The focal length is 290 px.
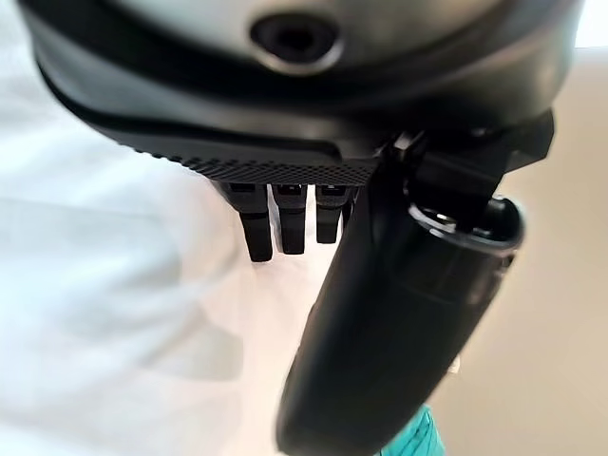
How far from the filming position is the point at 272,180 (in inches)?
3.42

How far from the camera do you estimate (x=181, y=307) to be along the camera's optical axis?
0.138m

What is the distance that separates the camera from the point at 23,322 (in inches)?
5.46

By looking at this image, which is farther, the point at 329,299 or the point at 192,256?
the point at 192,256

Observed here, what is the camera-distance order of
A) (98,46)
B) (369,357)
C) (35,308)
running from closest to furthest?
(98,46)
(369,357)
(35,308)

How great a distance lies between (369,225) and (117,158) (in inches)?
5.45

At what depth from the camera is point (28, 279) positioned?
139mm

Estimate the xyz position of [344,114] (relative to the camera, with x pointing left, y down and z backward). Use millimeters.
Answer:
(-5, -23, -52)

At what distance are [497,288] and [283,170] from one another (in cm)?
5.9

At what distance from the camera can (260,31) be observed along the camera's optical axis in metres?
0.045

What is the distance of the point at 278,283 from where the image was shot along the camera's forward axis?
0.180 m

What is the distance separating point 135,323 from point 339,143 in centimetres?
13.3

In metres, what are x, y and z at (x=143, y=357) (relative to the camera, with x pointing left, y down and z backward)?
(0.082, 0.056, -0.136)

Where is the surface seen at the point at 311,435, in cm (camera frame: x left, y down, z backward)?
(0.2, 5.9, -8.6)

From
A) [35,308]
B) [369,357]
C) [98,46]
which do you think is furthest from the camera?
[35,308]

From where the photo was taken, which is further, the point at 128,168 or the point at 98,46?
the point at 128,168

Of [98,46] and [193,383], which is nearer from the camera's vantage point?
[98,46]

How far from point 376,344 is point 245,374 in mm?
115

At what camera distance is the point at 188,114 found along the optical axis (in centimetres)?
5.3

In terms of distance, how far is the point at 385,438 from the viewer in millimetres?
84

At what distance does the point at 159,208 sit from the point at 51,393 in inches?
3.99

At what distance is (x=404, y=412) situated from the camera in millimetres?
77

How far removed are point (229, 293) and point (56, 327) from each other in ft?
0.268
